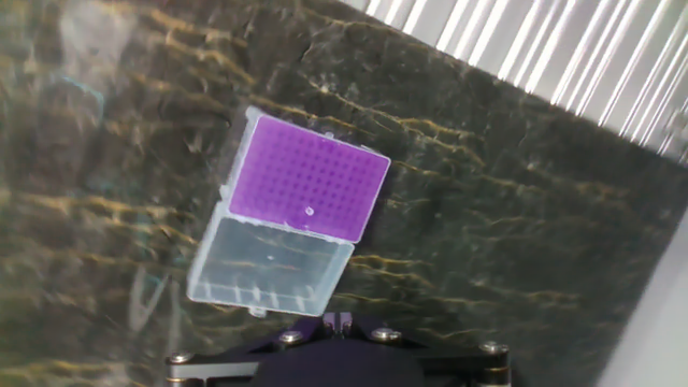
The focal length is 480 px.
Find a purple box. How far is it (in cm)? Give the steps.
Location: (309, 182)
Edges: (291, 227), (323, 135)
Size in the image = sqrt((323 - 291)**2 + (227 - 135)**2) = 97 px
True size ~ 8.0 cm
Depth = focal length * true size / size in the image = 480 * 8.0 / 97 = 39.6 cm
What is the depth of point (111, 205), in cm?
38.7
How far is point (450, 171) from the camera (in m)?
0.501
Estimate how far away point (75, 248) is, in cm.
38.7
